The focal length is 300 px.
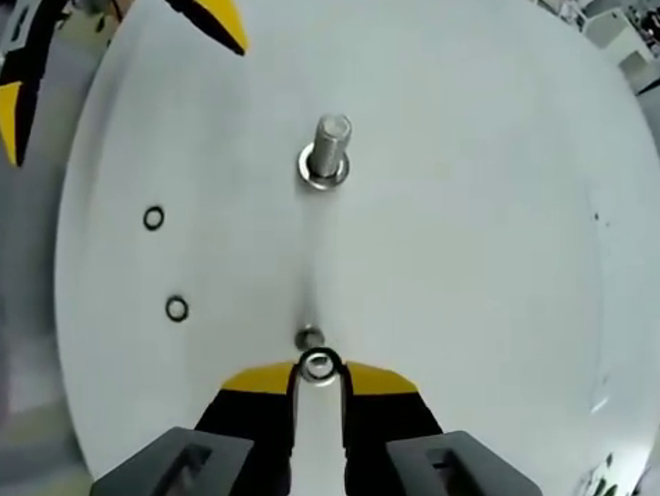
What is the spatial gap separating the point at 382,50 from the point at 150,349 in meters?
0.333

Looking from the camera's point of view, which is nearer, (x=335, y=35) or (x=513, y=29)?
(x=335, y=35)

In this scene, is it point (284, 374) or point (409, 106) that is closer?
point (284, 374)

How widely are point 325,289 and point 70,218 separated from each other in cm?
22.3

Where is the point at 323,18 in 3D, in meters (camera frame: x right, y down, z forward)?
(-0.002, -0.238, 0.239)

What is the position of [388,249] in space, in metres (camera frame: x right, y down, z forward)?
(0.042, 0.001, 0.212)

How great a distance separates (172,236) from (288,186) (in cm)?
9.2

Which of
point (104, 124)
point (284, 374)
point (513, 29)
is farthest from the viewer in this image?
point (513, 29)

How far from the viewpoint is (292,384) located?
0.089 meters

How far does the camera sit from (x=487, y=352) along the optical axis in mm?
214

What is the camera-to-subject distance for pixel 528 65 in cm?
28.6

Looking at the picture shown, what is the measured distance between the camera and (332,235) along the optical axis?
0.207 metres

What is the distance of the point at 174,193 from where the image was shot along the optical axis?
0.194 metres

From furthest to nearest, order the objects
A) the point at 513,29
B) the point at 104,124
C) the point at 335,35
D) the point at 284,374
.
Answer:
the point at 513,29, the point at 335,35, the point at 104,124, the point at 284,374

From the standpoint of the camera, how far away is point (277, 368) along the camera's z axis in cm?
9.9

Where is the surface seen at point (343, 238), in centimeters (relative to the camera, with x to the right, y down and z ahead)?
(1.0, -0.7, 20.8)

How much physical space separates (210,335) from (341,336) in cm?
9.0

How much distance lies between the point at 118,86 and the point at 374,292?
0.298 meters

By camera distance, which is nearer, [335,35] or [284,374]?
[284,374]

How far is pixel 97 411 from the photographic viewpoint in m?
0.158

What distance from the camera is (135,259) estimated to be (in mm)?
183

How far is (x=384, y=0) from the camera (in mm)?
259

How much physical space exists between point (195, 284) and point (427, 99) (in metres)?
0.252
